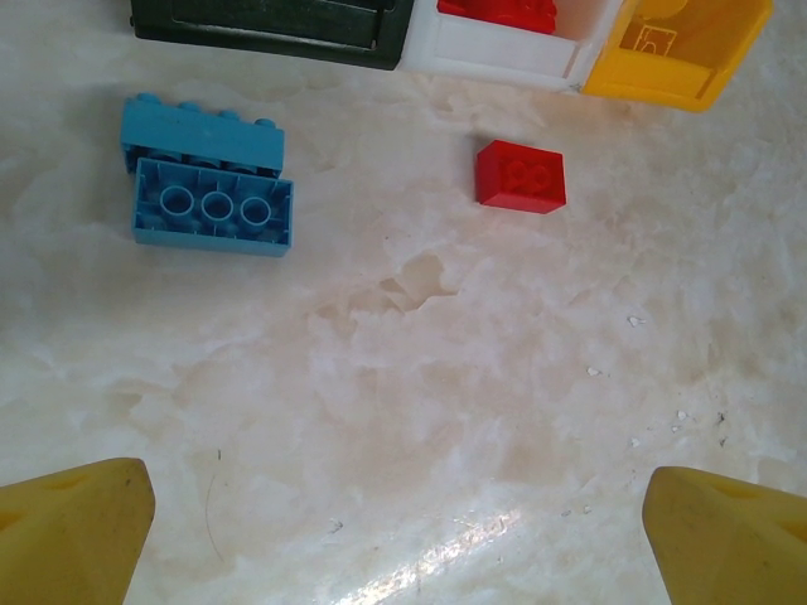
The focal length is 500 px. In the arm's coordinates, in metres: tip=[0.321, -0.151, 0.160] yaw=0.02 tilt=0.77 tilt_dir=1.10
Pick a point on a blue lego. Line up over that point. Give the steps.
Blue lego: pixel (208, 189)
Where the gripper would land: (263, 442)
Offset right in the picture ~ -0.034 m
Offset up in the picture ~ 0.110 m
Picture right, in the arm's axes = (cos(yaw), sin(yaw)) = (cos(0.02), sin(0.02)) = (1.000, 0.020)
Picture up, in the arm's axes = (-sin(yaw), cos(yaw)) = (-0.020, 1.000)
Move = offset right * picture right + offset up * picture up = -0.034 * (1.000, 0.020) + 0.110 * (-0.020, 1.000) = (-0.036, 0.109) m
New position = tip + move = (0.321, -0.151) + (-0.036, 0.109) = (0.285, -0.042) m
Length of the move = sqrt((-0.036)**2 + 0.109**2) = 0.115 m
Lined up to begin with (within 0.02 m)? 0.115 >= 0.02, so no
